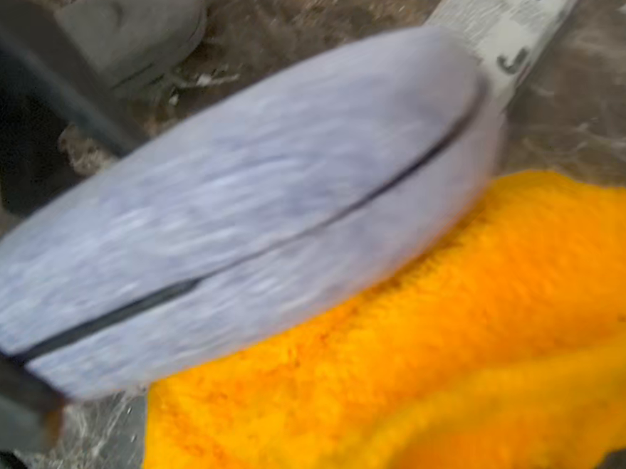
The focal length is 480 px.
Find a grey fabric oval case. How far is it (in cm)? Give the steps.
Location: (283, 200)
Edge pixels: (181, 124), (286, 327)
Apparent size = sqrt((286 - 181)^2 + (327 - 124)^2) = 229 px
Actual size ≈ 3.2 cm
Distance = focal length * actual size / apparent size = 480 * 3.2 / 229 = 6.7 cm
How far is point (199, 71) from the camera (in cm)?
31.0
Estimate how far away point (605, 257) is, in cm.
8.2
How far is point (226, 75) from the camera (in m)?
0.306
